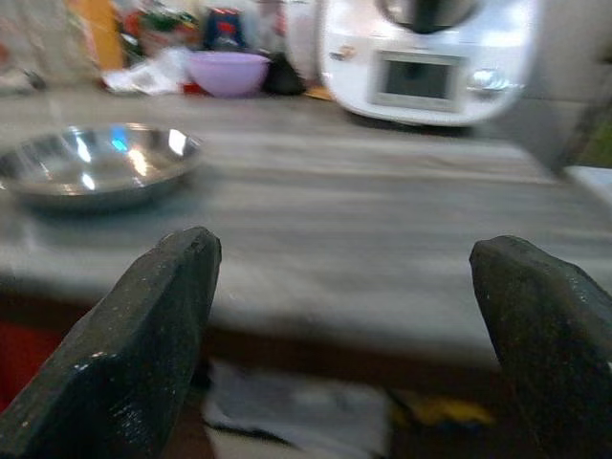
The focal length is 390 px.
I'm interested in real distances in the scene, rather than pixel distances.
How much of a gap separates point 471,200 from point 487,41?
11.83 inches

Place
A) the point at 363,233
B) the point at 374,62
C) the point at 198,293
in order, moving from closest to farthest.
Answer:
1. the point at 198,293
2. the point at 363,233
3. the point at 374,62

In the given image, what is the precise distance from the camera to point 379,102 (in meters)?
0.525

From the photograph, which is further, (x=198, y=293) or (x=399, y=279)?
(x=399, y=279)

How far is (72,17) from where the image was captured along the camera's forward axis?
29.99 inches

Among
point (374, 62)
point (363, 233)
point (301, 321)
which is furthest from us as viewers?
point (374, 62)

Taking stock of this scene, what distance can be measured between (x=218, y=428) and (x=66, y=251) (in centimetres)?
55.2

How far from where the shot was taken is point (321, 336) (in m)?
0.199

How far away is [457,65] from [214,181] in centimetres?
37.5

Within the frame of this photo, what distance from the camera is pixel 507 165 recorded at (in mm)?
430

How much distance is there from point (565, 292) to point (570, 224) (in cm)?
29.5

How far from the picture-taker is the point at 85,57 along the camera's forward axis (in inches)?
31.23

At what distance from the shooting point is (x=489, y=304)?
91mm

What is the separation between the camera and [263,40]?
0.766 m

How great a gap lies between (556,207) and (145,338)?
0.371 m

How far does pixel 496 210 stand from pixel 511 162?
0.496 ft

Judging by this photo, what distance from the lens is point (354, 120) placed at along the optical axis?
0.579 metres

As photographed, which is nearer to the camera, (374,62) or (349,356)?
(349,356)

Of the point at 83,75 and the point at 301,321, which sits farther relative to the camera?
the point at 83,75

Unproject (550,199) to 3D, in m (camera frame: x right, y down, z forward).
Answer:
(0.226, -0.023, 0.354)

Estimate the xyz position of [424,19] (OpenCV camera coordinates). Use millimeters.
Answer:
(163, -280, 525)

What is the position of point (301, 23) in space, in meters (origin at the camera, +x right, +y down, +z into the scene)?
(-0.006, -0.373, 0.714)

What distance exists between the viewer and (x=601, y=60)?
77.6cm
